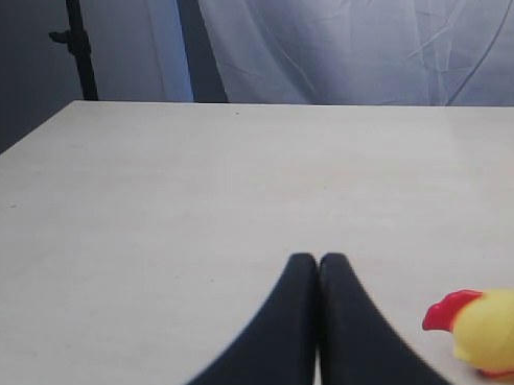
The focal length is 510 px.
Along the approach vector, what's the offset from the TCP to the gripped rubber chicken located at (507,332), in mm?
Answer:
139
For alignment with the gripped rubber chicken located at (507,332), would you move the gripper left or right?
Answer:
right
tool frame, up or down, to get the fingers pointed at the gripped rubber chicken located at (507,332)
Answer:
down
